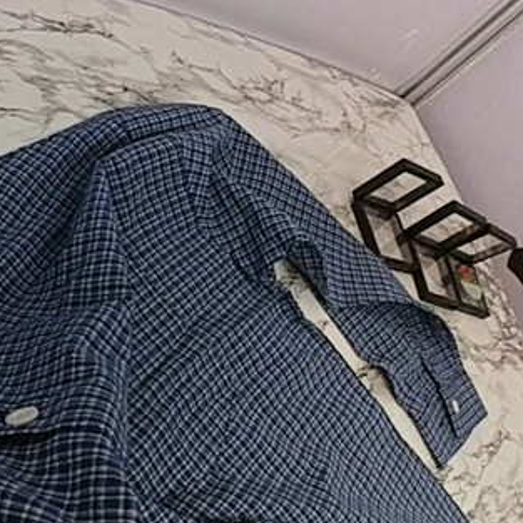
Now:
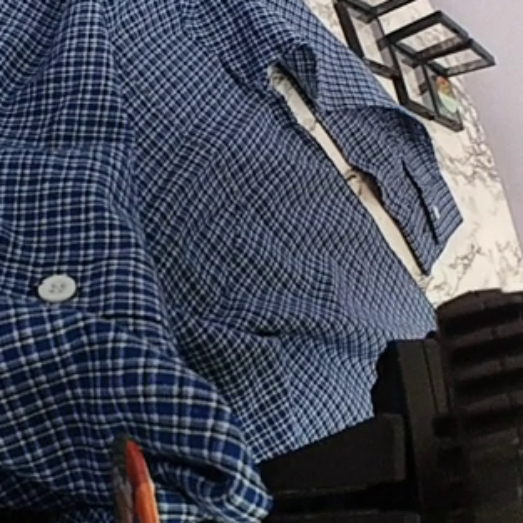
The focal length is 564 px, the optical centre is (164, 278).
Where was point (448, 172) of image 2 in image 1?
[473, 361]
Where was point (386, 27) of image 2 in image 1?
[406, 221]
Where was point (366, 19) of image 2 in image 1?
[386, 215]
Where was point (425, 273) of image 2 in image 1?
[441, 465]
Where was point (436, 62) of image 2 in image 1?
[460, 250]
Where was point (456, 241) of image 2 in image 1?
[480, 431]
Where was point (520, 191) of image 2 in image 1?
out of view
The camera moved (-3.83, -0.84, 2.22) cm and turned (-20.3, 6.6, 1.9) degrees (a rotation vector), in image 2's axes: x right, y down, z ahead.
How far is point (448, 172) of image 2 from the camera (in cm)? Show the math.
In image 1: (473, 361)
Lens distortion: too large to triangulate
Depth by eye ≈ 53.6 cm
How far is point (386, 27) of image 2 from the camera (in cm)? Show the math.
In image 1: (406, 221)
Lens distortion: too large to triangulate
Depth by eye ≈ 50.7 cm
